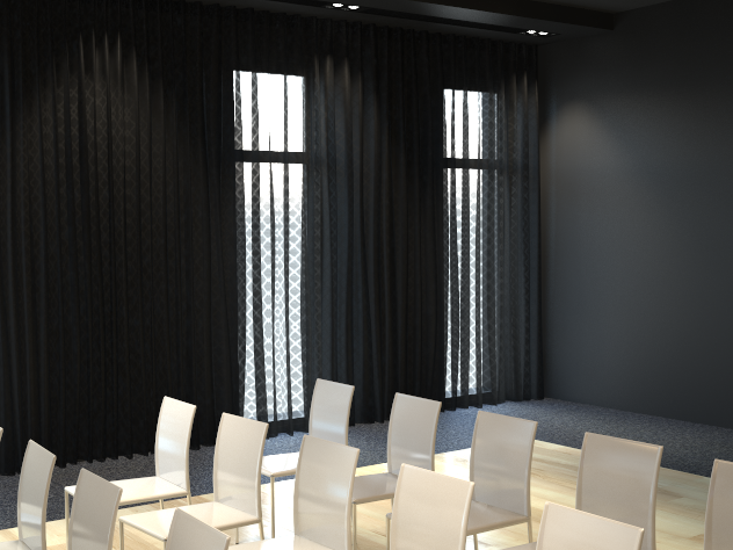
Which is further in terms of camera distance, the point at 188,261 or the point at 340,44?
the point at 340,44

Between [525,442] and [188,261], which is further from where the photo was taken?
[188,261]

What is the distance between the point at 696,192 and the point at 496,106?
201 cm

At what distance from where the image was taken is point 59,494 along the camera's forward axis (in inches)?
262

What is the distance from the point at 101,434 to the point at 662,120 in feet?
18.1

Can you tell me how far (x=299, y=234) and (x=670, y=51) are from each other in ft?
12.0

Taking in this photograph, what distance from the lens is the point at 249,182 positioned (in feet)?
26.8

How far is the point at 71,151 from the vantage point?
286 inches

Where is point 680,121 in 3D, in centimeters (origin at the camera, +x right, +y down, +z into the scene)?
(272, -133, 910)

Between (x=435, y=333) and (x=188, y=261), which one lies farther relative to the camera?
(x=435, y=333)

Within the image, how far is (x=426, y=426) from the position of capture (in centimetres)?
508

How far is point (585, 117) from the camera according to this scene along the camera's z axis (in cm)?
994

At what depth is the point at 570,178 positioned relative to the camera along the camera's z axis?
1012cm

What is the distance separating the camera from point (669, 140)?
362 inches

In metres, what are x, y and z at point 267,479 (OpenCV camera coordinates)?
(-0.69, 1.41, 7.05)

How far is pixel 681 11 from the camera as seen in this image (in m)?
9.06

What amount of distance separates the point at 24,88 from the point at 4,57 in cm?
25

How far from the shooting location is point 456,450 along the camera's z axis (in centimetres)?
797

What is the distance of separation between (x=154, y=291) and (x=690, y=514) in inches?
163

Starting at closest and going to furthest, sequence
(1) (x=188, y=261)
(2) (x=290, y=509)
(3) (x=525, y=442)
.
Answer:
(3) (x=525, y=442) < (2) (x=290, y=509) < (1) (x=188, y=261)

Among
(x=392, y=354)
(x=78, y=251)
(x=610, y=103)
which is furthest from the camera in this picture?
(x=610, y=103)

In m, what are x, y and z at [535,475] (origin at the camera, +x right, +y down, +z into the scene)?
(1.17, 1.39, 7.18)

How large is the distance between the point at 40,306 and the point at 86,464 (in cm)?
125
